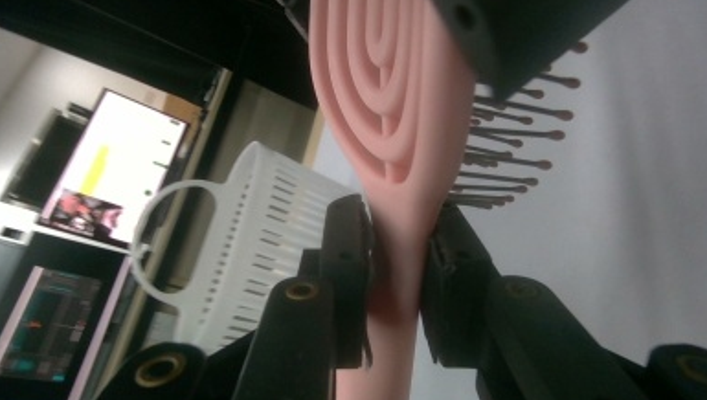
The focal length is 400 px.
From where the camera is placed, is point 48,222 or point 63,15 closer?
point 48,222

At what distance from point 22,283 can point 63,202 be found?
0.311 m

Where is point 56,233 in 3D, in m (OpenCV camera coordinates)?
(-1.103, 0.126, 1.461)

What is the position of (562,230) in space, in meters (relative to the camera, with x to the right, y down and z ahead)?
(0.082, 0.012, 0.156)

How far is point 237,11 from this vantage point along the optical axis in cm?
127.0

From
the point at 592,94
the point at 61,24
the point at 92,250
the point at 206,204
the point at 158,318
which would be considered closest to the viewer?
the point at 592,94

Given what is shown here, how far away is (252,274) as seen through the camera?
0.208 m

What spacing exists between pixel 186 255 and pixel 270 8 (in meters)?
0.860

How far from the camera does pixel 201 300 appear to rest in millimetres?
269

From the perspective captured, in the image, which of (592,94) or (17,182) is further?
(17,182)

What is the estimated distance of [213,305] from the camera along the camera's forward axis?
203 mm

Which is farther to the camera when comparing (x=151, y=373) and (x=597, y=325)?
(x=597, y=325)

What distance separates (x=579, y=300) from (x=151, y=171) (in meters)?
1.785

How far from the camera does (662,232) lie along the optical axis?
0.414 feet

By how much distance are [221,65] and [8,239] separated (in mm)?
1767

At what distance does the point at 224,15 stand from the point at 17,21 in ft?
3.186

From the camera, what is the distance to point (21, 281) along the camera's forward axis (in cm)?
139.3

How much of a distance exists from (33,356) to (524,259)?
69.58 inches

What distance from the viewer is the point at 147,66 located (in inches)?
74.90

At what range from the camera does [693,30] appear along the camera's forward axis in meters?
0.141

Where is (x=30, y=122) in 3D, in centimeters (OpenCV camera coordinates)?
(-183.3, -44.3, 224.0)

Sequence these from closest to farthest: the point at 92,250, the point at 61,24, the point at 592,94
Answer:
the point at 592,94
the point at 92,250
the point at 61,24

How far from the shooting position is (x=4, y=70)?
221.8 cm
